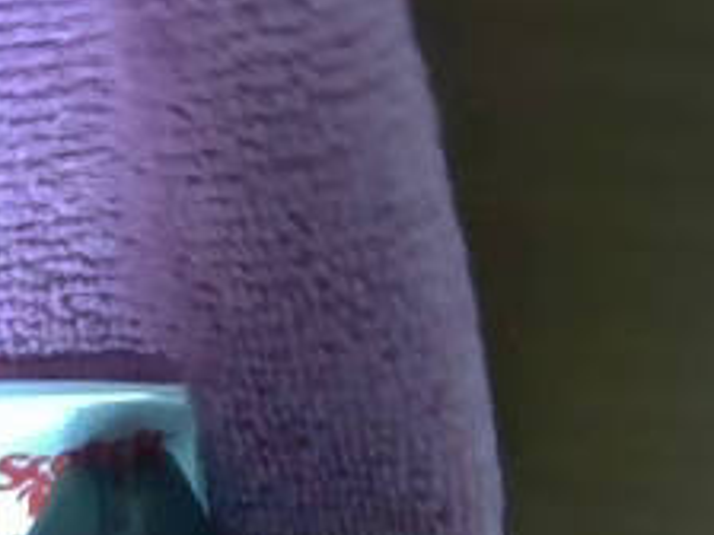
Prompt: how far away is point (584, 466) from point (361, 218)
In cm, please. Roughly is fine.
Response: About 3 cm, straight-line.

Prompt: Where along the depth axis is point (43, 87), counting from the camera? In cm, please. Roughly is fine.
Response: About 9 cm.

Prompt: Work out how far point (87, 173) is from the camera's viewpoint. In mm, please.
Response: Looks like 87 mm.

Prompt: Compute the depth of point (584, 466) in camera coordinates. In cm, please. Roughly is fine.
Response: I'd say 10 cm.

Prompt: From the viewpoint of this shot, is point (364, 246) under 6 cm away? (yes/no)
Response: no

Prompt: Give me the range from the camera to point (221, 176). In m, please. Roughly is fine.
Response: About 0.09 m.

